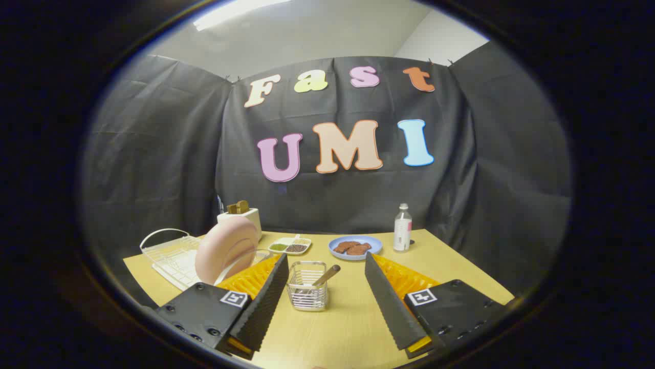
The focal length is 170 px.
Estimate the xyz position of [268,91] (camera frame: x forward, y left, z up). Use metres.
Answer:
(0.981, 0.477, 0.862)

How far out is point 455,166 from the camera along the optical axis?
2.346ft

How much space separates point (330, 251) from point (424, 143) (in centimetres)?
76.1

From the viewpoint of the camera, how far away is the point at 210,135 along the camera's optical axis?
92.0cm

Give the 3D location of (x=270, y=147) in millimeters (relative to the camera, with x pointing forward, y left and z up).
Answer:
(980, 388, 319)

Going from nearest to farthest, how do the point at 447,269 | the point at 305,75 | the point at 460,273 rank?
the point at 460,273
the point at 447,269
the point at 305,75

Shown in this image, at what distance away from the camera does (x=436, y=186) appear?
0.734 meters

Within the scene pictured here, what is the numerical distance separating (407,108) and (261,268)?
102.8 cm

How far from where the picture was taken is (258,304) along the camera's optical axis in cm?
6.3

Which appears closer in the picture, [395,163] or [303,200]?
[395,163]

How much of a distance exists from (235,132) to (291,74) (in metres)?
0.668

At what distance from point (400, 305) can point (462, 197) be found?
0.911 meters

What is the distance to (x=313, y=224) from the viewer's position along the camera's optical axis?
3.097 ft

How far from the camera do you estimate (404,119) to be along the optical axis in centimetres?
79.3

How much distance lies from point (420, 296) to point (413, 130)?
92.7cm

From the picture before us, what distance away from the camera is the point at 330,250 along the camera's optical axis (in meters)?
0.538

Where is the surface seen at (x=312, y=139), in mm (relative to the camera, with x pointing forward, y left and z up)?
(919, 111, 344)

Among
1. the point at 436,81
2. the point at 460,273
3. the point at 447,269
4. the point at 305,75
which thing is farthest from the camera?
the point at 305,75

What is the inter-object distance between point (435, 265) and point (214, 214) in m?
1.259

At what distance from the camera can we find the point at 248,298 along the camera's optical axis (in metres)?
0.062

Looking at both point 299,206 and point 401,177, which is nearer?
point 401,177

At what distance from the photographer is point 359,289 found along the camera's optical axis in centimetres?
32.8

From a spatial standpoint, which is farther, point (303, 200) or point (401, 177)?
point (303, 200)
